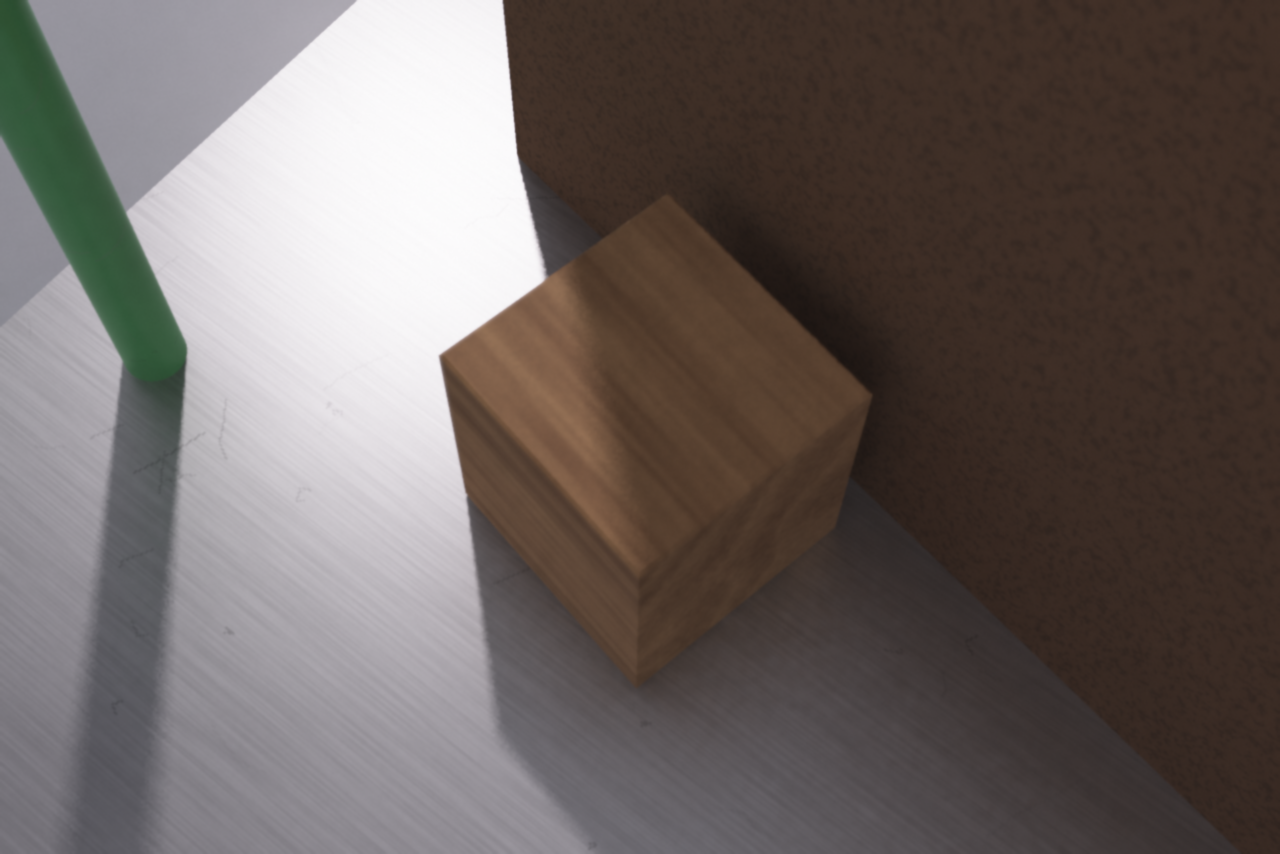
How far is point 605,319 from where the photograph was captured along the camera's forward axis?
0.256 metres

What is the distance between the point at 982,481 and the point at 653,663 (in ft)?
0.198

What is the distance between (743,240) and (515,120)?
0.214 feet

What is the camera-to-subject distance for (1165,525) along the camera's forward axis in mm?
228

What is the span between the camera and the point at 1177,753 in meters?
0.267

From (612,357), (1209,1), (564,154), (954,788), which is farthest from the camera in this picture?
(564,154)

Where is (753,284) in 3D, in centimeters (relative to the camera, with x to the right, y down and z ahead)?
(1.7, -2.1, 25.9)

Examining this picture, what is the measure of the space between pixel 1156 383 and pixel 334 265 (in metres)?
0.163

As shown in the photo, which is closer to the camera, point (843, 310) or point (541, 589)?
point (843, 310)

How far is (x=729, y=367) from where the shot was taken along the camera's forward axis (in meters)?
0.252

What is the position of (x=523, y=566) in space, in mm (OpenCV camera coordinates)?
(-20, 24, 292)

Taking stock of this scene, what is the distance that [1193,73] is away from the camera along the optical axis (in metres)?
0.170

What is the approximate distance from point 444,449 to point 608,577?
0.199ft

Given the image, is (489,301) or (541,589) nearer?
(541,589)

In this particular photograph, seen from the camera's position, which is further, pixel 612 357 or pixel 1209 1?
pixel 612 357

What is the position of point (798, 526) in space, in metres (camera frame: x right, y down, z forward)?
(0.025, 0.016, 0.278)

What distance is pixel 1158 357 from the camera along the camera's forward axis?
205 mm

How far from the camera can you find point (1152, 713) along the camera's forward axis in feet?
0.871

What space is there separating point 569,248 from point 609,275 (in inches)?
2.47

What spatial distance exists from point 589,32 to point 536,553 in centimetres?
8.4

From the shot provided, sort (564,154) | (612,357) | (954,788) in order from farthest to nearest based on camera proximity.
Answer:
(564,154)
(954,788)
(612,357)

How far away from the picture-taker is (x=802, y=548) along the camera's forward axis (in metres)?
0.290

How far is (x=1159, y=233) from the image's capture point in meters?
0.190
